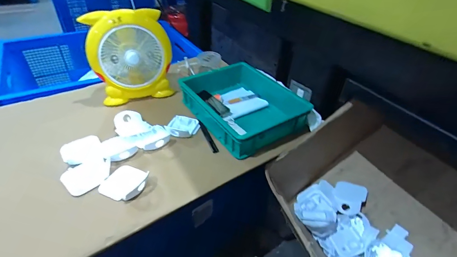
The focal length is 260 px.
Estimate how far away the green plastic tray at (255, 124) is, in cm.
80.3
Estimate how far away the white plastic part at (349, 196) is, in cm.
79.3
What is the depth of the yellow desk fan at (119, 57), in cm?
80.5
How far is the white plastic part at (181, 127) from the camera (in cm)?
76.3
